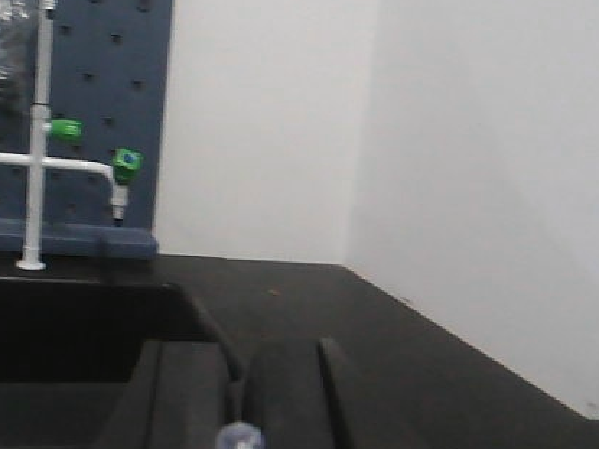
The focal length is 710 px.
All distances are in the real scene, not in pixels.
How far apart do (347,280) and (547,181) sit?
503 mm

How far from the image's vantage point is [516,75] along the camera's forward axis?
3.748 ft

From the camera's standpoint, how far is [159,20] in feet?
4.513

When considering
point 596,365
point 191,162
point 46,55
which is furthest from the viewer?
point 191,162

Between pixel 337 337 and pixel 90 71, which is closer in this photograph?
pixel 337 337

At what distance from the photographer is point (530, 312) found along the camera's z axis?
1081 mm

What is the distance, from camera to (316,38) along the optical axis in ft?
5.008

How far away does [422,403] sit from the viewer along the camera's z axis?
915 mm

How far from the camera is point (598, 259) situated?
978 millimetres

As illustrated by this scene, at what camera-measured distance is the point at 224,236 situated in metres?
1.536

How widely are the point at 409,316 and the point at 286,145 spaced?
0.487 m

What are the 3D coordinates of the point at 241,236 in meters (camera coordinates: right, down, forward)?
(-0.126, 0.026, 1.552)

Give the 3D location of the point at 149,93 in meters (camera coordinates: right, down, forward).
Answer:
(-0.297, -0.261, 1.391)

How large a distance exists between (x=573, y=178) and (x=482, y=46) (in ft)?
1.035

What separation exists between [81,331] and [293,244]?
1.804 ft

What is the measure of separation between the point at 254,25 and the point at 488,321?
0.752 meters

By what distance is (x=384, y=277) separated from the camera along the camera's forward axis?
57.85 inches

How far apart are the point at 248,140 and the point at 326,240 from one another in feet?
0.976

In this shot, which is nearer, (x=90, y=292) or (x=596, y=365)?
(x=596, y=365)

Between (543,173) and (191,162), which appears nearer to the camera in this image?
(543,173)

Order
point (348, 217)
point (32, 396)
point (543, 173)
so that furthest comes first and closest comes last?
1. point (348, 217)
2. point (543, 173)
3. point (32, 396)

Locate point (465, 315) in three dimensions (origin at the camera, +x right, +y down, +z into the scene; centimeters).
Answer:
(27.3, 15.0, 121.8)

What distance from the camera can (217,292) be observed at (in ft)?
4.147
